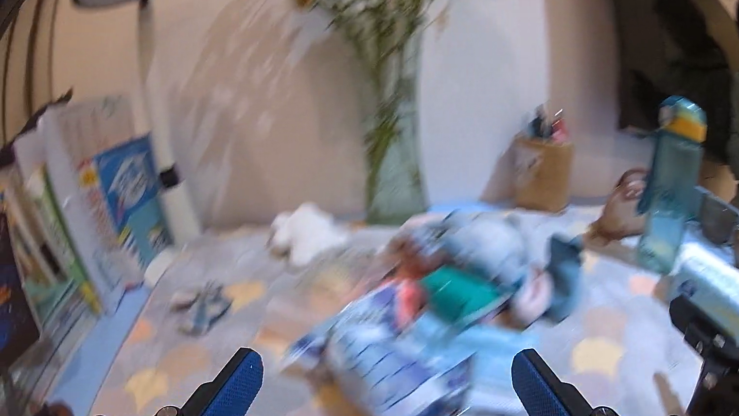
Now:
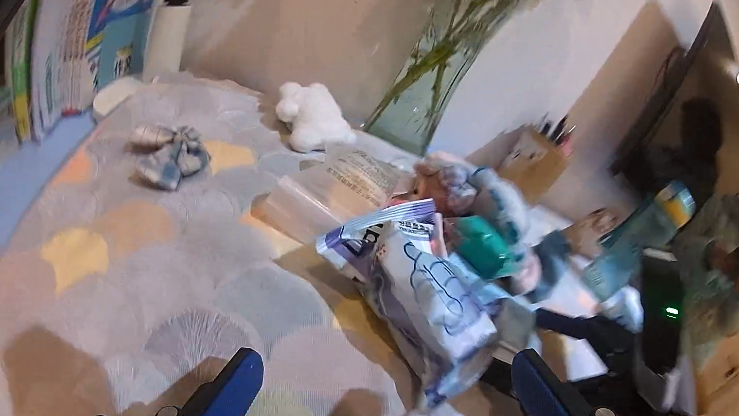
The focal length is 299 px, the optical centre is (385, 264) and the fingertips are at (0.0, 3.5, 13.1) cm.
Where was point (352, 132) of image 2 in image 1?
[341, 235]
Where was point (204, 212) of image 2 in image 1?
[228, 343]
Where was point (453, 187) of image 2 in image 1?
[418, 251]
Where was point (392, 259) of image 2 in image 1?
[331, 355]
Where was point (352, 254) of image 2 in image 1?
[317, 355]
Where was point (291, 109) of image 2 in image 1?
[282, 240]
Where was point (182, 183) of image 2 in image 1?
[212, 325]
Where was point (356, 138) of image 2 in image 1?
[346, 238]
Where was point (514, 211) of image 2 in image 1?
[485, 245]
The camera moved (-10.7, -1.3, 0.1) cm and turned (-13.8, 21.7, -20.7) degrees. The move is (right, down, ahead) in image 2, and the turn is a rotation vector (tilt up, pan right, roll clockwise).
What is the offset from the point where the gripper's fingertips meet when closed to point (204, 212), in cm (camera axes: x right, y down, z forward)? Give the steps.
Match in image 1: (228, 343)
Lens distortion: too large to triangulate
Depth ≈ 16.8 cm
Right of the camera ≈ -11.8 cm
Down from the camera ≈ -3.4 cm
Offset = (right, down, depth) - fingertips = (-11.8, -3.4, 16.8) - (0.0, 3.5, 13.1) = (-11.8, -6.9, 3.7) cm
Between the fingers? no
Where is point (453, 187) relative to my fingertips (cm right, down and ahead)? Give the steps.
Match in image 1: (418, 251)
Lens distortion: small
With the camera's turn undone = (418, 251) rotated by (13.8, -21.7, 20.7) degrees = (320, 168)
Parallax in x = 320 - 453 = -133 px
Pixels from centre = 320 - 385 = -65 px
Depth = (focal length · move right - pixels from centre · move ahead) / parallax = (299 · (-10.7) - (-65) · 0.1) / (-133) = (-3199.3 - (-6.5)) / (-133) = -3192.8 / (-133) = 24.0 cm
Right of the camera ≈ 5.8 cm
Down from the camera ≈ -6.5 cm
Offset = (right, down, depth) - fingertips = (5.8, -6.5, 24.0) - (0.0, 3.5, 13.1) = (5.8, -10.0, 10.9) cm
Between the fingers? no
